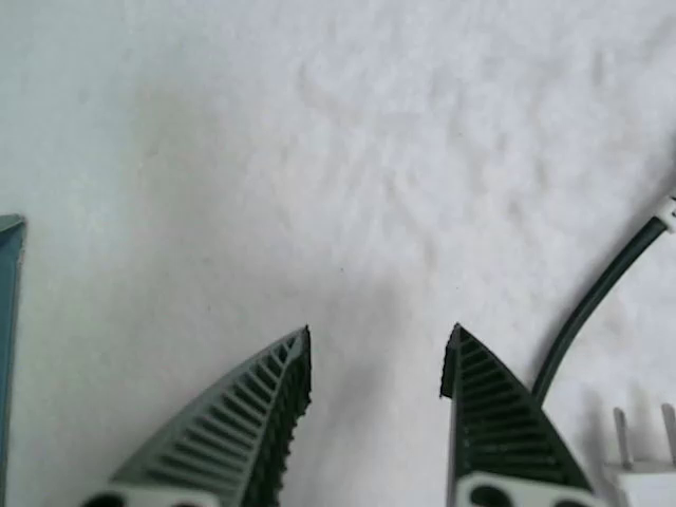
Q: What's the camera's distance to the table seen at 370,158?
1. 15.9 centimeters
2. 32.0 centimeters
3. 7.9 centimeters
4. 3.9 centimeters
A: 1
Q: Guess how far the loose plug seen at 646,469 is from the lens.
1. 13.1 centimeters
2. 19.0 centimeters
3. 9.0 centimeters
4. 27.7 centimeters
A: 1
Q: What's the 3D distance the loose plug seen at 646,469 to the table seen at 370,158?
1. 22.9 centimeters
2. 12.1 centimeters
A: 2
